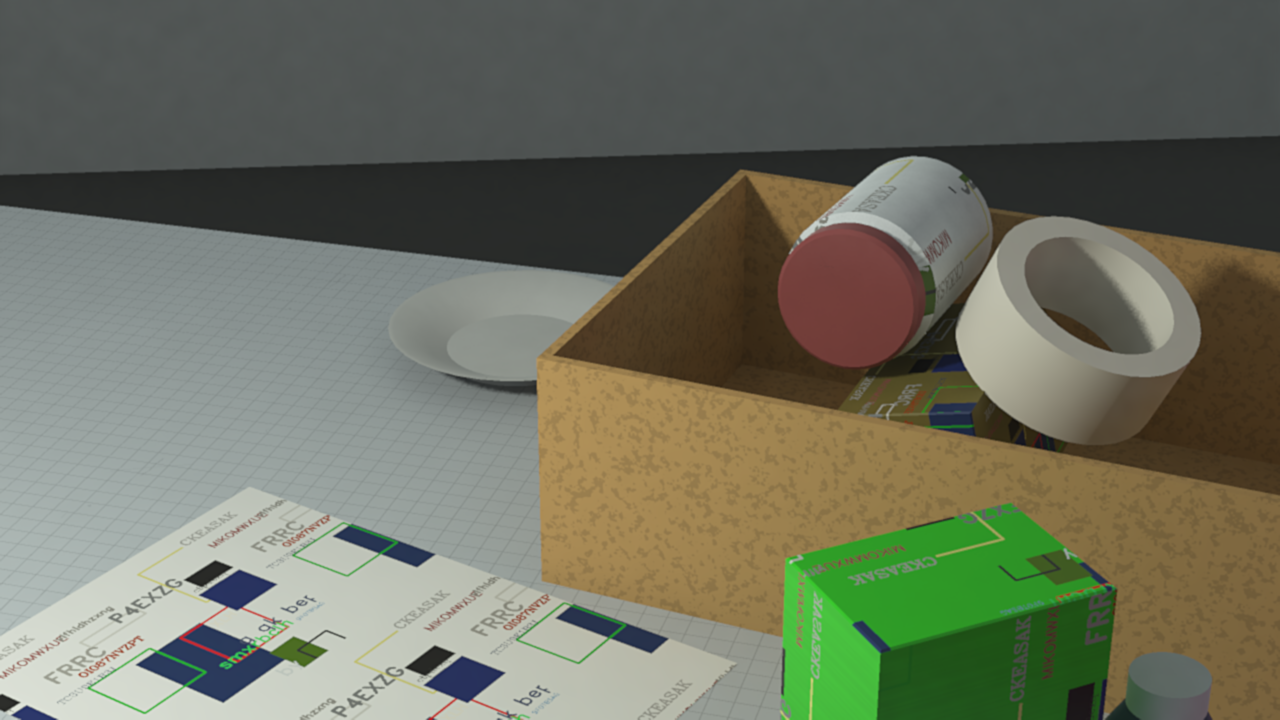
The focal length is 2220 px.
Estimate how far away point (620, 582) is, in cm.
105.2
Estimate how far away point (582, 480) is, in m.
1.037
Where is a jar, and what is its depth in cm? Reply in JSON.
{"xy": [884, 263], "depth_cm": 104.2}
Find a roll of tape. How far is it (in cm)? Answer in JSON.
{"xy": [1058, 363], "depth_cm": 100.3}
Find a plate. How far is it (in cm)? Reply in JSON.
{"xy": [492, 322], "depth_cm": 132.6}
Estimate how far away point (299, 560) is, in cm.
108.8
